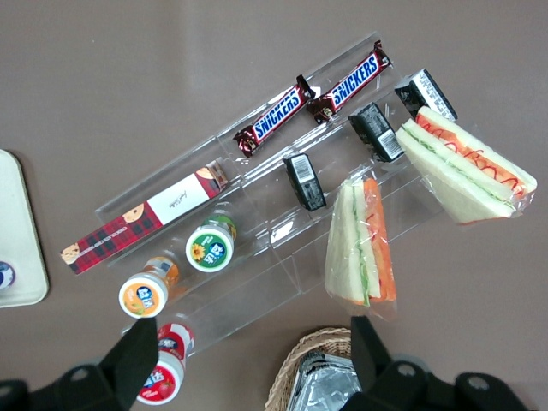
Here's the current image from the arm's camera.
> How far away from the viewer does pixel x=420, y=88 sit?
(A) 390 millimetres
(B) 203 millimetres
A
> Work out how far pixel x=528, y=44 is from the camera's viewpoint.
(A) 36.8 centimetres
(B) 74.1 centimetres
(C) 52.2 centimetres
C
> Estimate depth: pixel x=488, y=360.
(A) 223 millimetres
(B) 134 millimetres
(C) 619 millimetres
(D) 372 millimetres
C
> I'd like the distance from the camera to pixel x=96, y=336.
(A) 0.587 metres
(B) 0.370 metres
A
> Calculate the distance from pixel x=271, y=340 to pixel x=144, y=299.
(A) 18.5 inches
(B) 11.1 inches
B
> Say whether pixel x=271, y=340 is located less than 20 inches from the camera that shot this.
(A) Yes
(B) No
B
